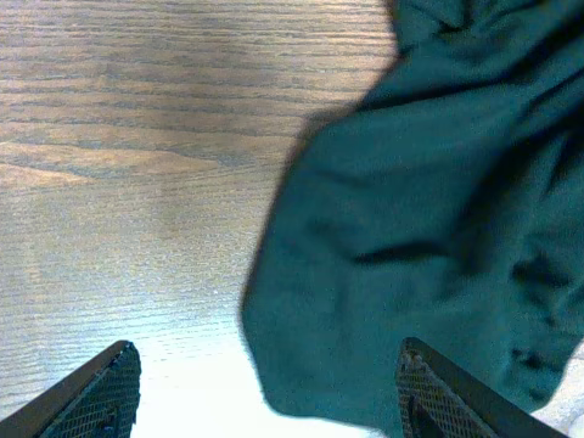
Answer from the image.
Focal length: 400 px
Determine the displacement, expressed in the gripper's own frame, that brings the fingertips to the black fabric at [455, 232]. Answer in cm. 14.2 cm right, then 6.2 cm down, then 18.2 cm forward
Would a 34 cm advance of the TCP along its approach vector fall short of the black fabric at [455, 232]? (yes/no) no
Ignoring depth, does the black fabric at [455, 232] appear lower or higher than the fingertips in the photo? higher
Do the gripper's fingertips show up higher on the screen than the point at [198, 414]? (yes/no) yes
